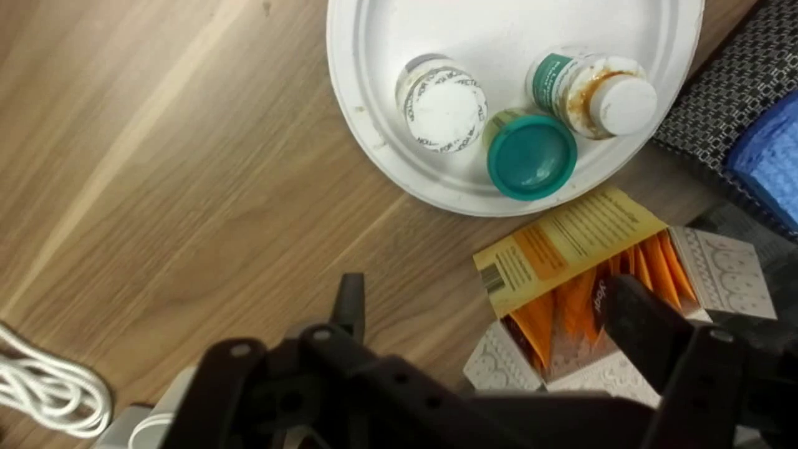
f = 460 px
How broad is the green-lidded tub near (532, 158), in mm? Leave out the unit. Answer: 51
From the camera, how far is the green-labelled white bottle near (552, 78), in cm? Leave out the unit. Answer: 25.1
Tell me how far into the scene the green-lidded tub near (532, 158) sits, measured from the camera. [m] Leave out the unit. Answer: 0.265
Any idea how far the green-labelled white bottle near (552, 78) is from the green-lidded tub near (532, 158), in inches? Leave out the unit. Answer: 1.8
